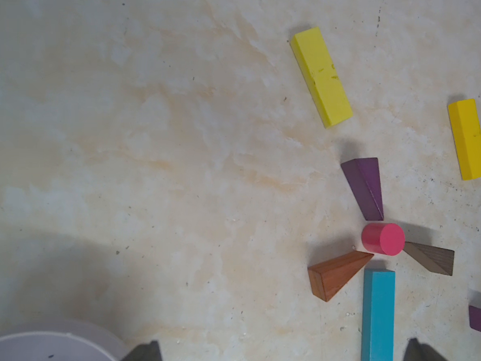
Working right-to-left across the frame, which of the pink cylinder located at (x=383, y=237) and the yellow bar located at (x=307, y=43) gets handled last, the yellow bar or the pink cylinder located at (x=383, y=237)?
The yellow bar.
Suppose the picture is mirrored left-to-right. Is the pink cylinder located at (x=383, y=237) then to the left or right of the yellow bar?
Left.
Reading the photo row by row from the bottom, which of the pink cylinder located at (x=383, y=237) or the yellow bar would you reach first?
The pink cylinder.
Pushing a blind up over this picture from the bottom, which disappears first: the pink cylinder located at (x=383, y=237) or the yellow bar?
The pink cylinder.
